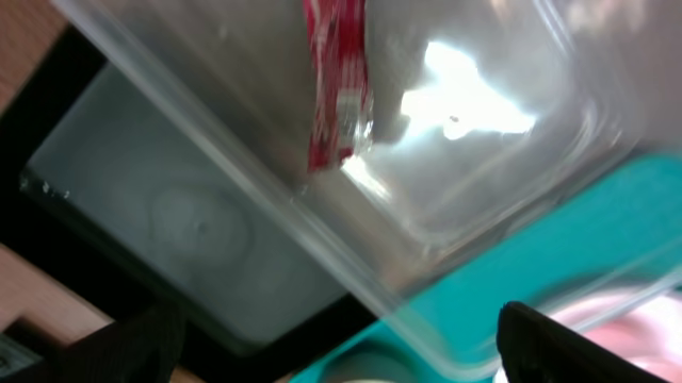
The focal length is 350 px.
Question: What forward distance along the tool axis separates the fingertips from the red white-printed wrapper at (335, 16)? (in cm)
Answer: 13.4

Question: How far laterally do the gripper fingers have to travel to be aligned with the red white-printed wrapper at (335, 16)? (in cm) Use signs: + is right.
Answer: -0.3

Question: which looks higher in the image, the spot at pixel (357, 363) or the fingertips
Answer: the fingertips

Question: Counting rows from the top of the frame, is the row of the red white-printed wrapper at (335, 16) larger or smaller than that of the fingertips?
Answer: smaller

